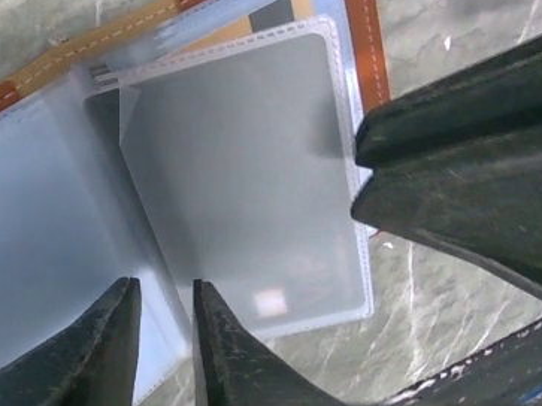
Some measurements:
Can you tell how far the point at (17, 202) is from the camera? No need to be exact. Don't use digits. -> twelve centimetres
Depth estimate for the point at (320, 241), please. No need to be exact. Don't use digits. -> sixteen centimetres
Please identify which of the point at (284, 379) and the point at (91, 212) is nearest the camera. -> the point at (284, 379)
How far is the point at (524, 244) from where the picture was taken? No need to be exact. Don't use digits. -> twelve centimetres
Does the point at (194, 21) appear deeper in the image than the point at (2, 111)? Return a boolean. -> true
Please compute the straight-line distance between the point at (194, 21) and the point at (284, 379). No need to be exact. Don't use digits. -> nine centimetres
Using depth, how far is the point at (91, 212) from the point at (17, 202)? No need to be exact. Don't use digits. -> two centimetres
